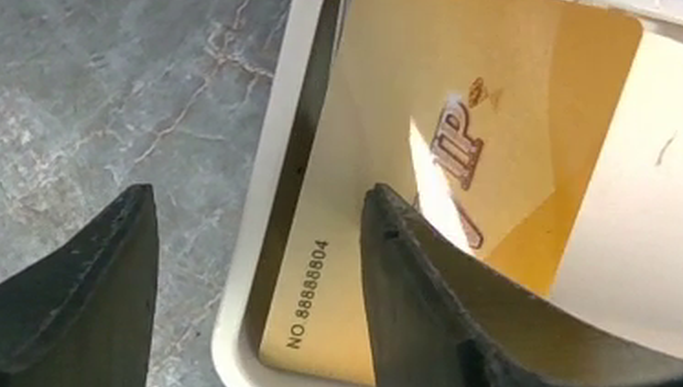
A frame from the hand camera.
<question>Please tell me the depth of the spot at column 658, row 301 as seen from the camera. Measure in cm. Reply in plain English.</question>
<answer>22.4 centimeters.</answer>
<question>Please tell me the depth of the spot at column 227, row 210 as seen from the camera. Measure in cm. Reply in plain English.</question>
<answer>21.2 centimeters.</answer>
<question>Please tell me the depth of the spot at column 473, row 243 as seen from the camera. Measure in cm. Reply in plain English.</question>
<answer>15.8 centimeters.</answer>
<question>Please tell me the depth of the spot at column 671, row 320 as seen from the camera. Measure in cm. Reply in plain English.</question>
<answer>22.6 centimeters.</answer>
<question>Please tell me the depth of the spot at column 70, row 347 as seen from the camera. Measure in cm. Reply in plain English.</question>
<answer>7.9 centimeters.</answer>
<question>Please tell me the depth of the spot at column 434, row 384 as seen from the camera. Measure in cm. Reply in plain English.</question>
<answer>8.5 centimeters.</answer>
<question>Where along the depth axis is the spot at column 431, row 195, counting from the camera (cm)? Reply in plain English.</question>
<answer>That's 15.3 centimeters.</answer>
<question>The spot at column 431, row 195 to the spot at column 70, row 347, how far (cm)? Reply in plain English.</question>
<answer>Estimated: 8.8 centimeters.</answer>
